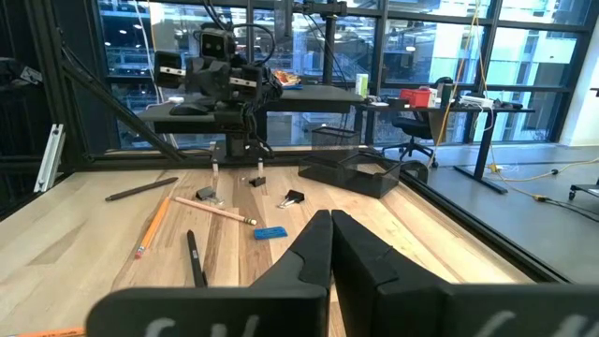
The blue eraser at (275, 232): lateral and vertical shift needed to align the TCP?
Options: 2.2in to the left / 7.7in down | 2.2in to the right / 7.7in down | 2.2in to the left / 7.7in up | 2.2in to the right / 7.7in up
2.2in to the left / 7.7in down

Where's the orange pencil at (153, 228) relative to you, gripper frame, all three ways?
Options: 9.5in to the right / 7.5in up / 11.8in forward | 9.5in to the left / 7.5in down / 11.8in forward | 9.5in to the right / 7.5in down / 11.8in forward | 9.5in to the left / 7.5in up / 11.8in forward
9.5in to the left / 7.5in down / 11.8in forward

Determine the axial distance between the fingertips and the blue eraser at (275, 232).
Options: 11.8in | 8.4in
11.8in

